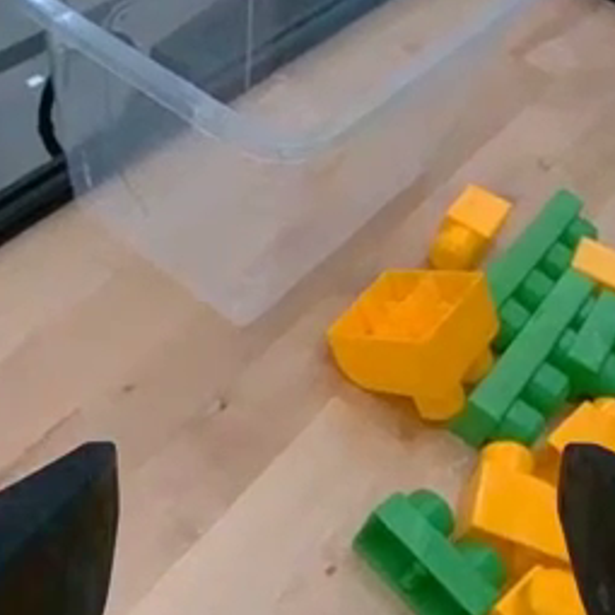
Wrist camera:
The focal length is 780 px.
Operator: Can the hand, opened 10 centimeters, get around the yellow-orange block at (x=411, y=338)?
Robot: Yes
Operator: Please estimate how far the yellow block at (x=481, y=213) lies from the long green block at (x=534, y=261). (Unit: cm) Reply in plain English.
Robot: The long green block at (x=534, y=261) lies at a distance from the yellow block at (x=481, y=213) of about 4.5 centimeters.
Operator: Pick the nearer of the yellow block at (x=481, y=213) and the yellow-orange block at (x=411, y=338). Reply in plain English.
Robot: The yellow block at (x=481, y=213) and the yellow-orange block at (x=411, y=338) differ in depth, and the closer of them is the yellow-orange block.
